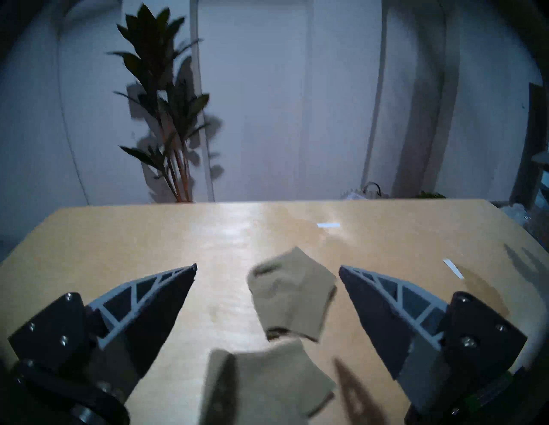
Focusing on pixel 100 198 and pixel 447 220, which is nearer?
pixel 447 220

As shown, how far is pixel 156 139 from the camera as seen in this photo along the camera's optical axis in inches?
57.51

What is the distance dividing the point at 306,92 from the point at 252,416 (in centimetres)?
173.8

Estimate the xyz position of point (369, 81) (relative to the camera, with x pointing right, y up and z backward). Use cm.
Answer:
(71.1, 93.5, -137.3)

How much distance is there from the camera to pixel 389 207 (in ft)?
1.501

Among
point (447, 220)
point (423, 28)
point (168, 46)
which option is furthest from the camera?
point (423, 28)

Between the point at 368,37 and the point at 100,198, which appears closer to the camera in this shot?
the point at 368,37

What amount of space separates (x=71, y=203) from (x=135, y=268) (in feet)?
7.020

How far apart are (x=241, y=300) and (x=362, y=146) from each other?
65.89 inches

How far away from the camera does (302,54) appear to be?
4.643 ft

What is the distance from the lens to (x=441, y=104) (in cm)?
161.0

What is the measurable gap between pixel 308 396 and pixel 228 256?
0.697 feet

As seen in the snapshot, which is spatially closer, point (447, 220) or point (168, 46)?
point (447, 220)

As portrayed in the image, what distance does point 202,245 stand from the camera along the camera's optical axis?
0.343m

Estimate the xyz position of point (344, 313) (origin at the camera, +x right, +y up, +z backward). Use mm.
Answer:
(87, -120, -234)

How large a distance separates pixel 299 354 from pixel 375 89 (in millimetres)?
1750

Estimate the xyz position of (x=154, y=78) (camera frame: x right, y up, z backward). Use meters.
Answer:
(-0.674, 0.772, -1.080)

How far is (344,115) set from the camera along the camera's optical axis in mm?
1482

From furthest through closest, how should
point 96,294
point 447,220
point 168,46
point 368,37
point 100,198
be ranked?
point 100,198 > point 368,37 > point 168,46 > point 447,220 > point 96,294

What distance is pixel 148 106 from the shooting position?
1214 millimetres

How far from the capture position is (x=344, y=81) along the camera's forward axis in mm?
1369

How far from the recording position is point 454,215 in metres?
0.426

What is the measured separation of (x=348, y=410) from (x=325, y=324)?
90mm
